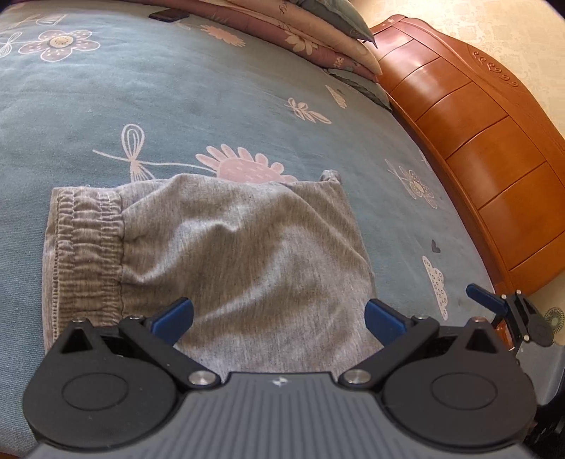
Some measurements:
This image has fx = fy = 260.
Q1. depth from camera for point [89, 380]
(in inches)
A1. 1.9 in or so.

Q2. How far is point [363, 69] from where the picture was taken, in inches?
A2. Roughly 38.6 in from the viewpoint.

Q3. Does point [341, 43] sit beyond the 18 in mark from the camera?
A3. Yes.

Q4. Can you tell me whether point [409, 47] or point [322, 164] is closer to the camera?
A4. That's point [322, 164].

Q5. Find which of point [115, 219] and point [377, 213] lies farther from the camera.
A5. I'd go with point [377, 213].

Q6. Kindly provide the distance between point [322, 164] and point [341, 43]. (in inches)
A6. Looks like 32.8 in.

